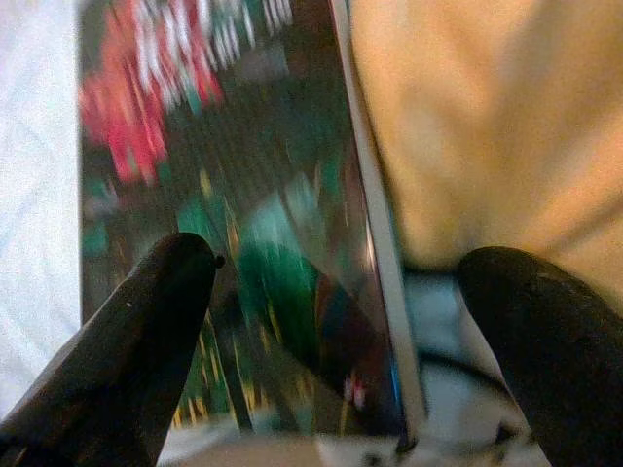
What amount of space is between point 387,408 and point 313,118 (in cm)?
7.4

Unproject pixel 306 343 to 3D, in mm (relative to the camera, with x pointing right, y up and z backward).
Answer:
(-1, -28, -98)

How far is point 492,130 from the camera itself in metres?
0.084

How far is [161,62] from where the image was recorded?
141 millimetres

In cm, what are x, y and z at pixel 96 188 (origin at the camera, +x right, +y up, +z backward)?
(-8.2, 1.7, -15.1)

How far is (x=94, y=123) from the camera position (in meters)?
0.160

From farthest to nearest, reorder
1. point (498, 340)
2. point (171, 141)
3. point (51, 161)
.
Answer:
point (51, 161)
point (171, 141)
point (498, 340)

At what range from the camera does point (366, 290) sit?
9.3cm

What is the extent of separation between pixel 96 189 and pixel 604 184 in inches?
6.21

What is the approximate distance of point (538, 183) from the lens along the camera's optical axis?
0.084m

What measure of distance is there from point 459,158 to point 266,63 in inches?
2.54

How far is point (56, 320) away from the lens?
0.560ft

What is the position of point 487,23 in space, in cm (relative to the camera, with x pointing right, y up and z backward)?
(3.4, 4.1, -7.7)

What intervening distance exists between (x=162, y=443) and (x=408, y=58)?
9.4cm

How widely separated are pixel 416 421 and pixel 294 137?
2.97 inches

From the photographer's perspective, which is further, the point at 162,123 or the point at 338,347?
the point at 162,123

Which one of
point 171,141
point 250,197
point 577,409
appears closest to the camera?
point 577,409

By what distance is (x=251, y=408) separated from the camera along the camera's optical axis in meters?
0.107

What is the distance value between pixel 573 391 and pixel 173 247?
0.079m

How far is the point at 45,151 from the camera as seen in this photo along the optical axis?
207mm

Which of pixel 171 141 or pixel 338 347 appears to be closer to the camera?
pixel 338 347

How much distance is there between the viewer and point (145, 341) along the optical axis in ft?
0.213

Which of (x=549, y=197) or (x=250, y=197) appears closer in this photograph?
(x=549, y=197)
